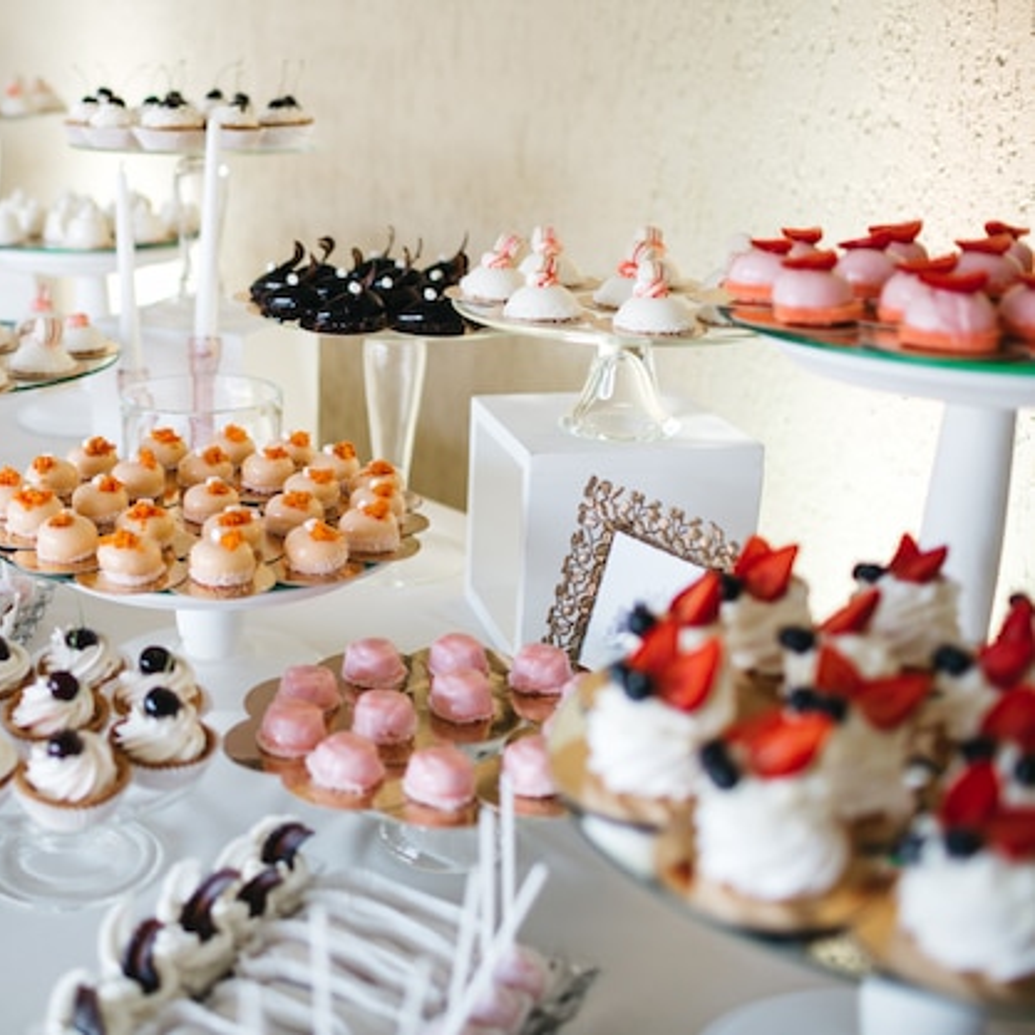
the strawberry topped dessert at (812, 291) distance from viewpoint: 1.26 m
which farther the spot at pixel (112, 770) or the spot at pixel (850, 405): the spot at pixel (850, 405)
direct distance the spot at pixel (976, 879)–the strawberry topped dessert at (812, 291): 0.43 m
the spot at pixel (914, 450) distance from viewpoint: 1.70 m
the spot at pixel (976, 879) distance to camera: 0.96 m
